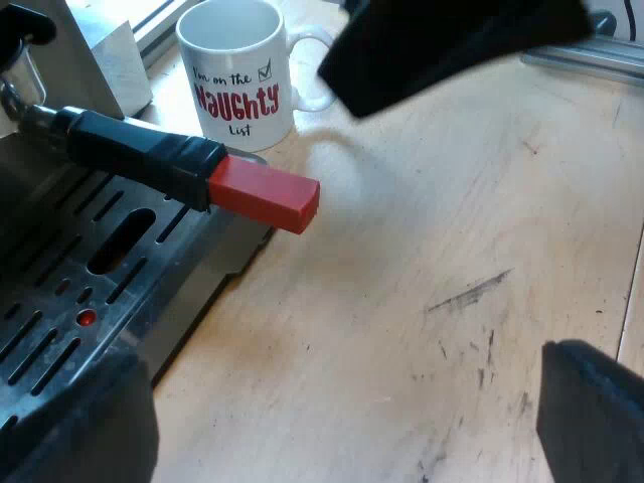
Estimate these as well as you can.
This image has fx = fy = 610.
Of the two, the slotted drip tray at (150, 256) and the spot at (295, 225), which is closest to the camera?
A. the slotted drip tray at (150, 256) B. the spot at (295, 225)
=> B
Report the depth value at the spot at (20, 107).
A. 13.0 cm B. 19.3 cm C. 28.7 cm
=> C
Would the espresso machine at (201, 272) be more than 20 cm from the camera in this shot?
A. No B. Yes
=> B
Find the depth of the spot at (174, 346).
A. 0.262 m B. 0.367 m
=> B
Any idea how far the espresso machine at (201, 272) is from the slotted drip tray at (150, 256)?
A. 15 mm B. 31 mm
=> B
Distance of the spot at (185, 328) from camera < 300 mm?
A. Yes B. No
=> B
